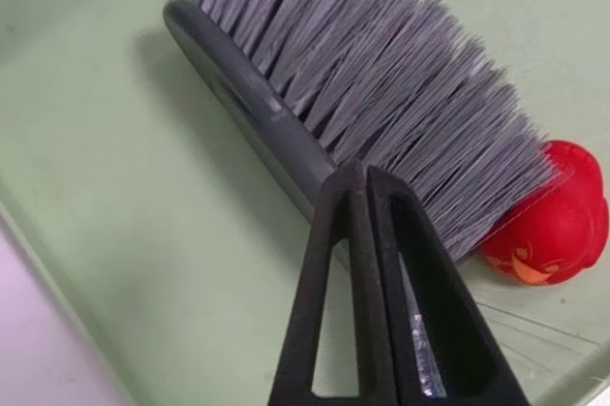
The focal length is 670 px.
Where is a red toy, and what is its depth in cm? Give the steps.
Pixel: (544, 245)
Endpoints: (520, 281), (597, 163)
Span in the image = sqrt((597 - 520)^2 + (281 - 163)^2) = 141 px
Actual span ≈ 4.6 cm
Depth = focal length * actual span / span in the image = 670 * 4.6 / 141 = 21.9 cm
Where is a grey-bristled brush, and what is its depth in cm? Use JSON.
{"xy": [337, 59], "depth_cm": 20.6}
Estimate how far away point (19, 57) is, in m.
0.254
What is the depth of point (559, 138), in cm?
24.9
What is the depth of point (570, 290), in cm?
23.8
